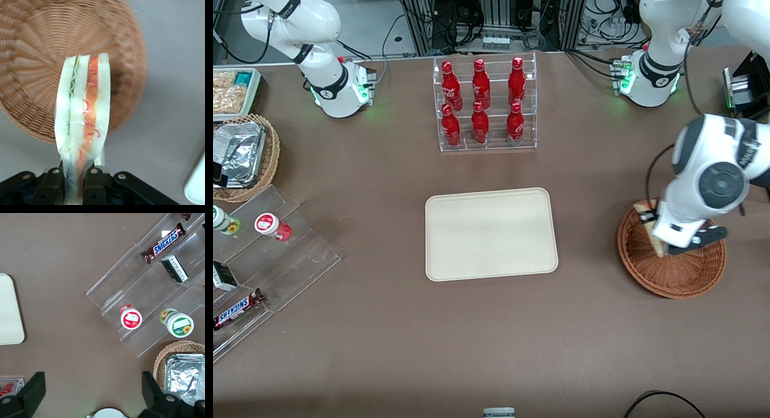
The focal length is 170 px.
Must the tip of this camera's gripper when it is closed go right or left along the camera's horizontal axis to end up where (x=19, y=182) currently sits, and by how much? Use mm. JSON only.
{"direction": "left", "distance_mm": 29}

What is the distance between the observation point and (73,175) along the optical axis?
120 millimetres

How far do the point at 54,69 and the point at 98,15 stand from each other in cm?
12.8

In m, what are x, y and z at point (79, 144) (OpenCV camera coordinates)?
(-0.018, 0.033, 0.127)

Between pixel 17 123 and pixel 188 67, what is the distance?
33.8 centimetres

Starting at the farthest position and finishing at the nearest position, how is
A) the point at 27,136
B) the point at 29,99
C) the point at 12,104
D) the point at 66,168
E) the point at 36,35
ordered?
the point at 27,136 > the point at 29,99 > the point at 12,104 > the point at 36,35 > the point at 66,168

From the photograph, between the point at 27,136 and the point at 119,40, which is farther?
the point at 27,136

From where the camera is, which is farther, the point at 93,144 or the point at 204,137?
the point at 204,137

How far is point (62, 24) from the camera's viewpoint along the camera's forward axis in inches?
11.45

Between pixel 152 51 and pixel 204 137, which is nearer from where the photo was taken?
pixel 152 51

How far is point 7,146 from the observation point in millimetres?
415

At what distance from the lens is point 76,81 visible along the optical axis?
5.75 inches

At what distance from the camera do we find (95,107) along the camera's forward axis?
0.133 meters

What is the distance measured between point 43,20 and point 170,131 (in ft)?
1.058

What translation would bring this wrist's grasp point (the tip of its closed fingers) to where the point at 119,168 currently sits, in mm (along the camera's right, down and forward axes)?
(62, 101, 227)

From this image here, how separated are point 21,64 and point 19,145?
20.9 centimetres

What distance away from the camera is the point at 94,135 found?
0.424 feet

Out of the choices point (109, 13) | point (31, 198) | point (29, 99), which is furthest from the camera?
point (29, 99)

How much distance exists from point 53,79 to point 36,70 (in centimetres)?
4.0

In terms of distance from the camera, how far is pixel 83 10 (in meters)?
0.279

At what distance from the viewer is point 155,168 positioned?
375 millimetres

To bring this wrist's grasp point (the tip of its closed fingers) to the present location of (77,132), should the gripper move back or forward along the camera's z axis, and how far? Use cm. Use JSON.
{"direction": "back", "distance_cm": 3.3}

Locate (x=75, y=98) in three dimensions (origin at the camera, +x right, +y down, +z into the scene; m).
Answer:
(-0.023, -0.003, 0.136)

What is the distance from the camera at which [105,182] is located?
0.361ft

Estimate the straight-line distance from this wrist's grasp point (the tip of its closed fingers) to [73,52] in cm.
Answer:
20.8

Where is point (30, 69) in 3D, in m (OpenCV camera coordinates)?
(-0.146, -0.066, 0.328)

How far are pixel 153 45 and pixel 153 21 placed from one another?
39 millimetres
